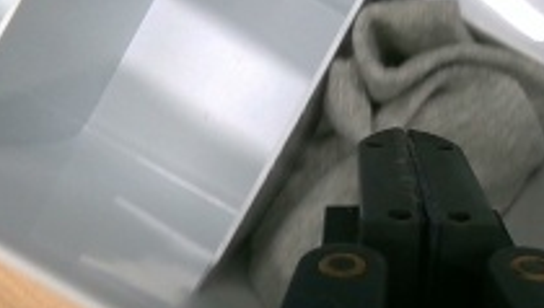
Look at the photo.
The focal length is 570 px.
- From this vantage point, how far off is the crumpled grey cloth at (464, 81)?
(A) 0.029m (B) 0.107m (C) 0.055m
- (B) 0.107m
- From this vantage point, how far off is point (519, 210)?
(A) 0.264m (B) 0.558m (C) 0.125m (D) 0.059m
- (C) 0.125m
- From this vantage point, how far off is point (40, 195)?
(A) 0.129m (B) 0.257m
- (A) 0.129m
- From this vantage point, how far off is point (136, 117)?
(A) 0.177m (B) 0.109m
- (A) 0.177m
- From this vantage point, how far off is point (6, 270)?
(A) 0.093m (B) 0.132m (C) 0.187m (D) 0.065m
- (C) 0.187m
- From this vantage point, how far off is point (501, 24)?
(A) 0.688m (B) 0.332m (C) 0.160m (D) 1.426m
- (C) 0.160m
